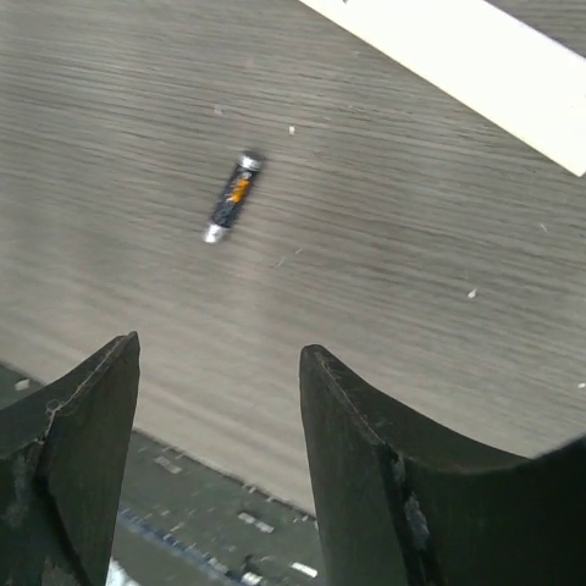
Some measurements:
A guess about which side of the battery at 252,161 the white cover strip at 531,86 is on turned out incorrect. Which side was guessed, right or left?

left

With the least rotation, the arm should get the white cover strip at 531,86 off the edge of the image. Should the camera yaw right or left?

left

